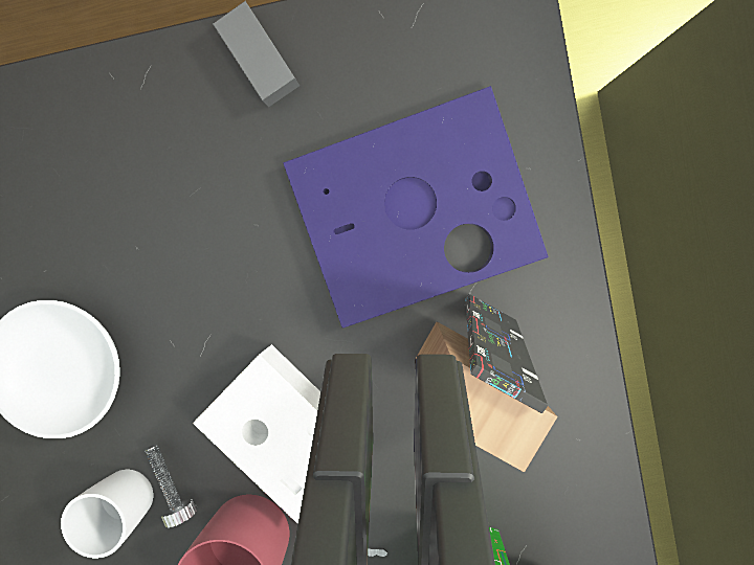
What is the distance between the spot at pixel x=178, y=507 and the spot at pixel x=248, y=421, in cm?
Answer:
about 8.9 cm
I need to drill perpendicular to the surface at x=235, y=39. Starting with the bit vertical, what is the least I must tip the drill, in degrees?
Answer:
about 0°
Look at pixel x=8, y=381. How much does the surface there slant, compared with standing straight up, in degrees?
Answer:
about 42°
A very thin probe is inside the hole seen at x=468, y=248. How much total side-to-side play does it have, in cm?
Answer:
about 3.5 cm
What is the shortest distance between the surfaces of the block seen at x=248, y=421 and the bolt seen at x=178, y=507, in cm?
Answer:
about 4.6 cm
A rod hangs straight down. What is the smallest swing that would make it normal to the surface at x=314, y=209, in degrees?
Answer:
about 0°
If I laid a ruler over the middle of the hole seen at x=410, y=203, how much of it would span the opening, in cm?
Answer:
about 3.7 cm
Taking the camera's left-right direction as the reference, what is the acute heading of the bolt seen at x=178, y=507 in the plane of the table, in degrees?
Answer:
about 68°
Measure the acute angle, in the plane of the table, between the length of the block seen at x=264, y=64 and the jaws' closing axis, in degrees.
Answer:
about 57°
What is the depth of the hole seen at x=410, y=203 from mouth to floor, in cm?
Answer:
about 0.4 cm
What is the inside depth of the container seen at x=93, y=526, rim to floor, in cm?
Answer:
about 4.2 cm
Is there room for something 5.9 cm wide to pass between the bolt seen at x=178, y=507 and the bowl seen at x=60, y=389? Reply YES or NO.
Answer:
NO
